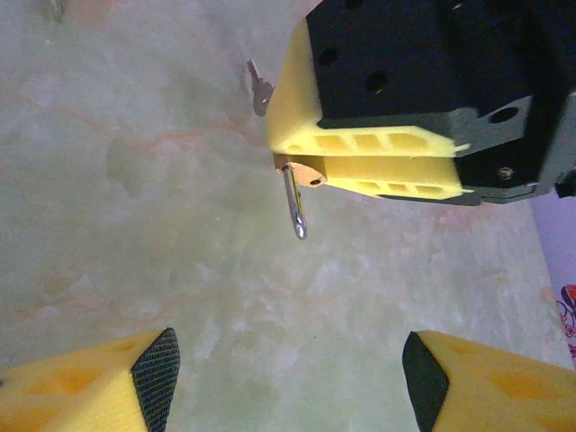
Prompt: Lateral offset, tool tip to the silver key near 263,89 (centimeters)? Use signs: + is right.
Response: -1.6

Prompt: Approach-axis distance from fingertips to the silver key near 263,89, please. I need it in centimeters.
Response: 11.4

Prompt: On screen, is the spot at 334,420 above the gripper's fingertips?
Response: no

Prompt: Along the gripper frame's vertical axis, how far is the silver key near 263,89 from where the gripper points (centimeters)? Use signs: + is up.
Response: 4.2

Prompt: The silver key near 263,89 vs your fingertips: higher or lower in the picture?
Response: higher

